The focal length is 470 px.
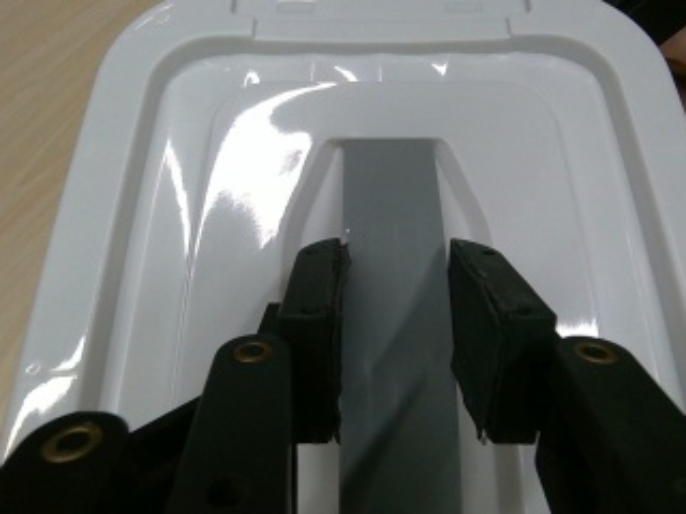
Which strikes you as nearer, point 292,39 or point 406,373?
point 406,373

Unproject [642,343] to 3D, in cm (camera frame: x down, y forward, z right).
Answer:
(1.9, 10.0, 6.6)

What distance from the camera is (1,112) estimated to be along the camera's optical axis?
30.0 cm

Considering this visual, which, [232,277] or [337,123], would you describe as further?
[337,123]

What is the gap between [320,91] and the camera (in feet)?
0.46

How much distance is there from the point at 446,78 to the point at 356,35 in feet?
0.10

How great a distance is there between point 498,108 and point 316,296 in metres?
0.09

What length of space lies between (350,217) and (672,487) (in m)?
0.07

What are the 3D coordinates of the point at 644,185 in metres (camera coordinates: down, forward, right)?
(-0.018, 0.115, 0.077)

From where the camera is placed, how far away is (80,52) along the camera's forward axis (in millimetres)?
315

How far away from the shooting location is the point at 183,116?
134mm

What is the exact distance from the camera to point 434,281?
0.10 metres

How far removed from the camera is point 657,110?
0.13 meters

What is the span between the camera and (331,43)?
144 millimetres

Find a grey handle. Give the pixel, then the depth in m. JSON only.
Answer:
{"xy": [389, 202], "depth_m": 0.108}

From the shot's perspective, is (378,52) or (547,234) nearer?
(547,234)

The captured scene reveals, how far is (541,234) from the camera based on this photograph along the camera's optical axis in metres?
0.12

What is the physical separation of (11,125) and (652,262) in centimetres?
34.9
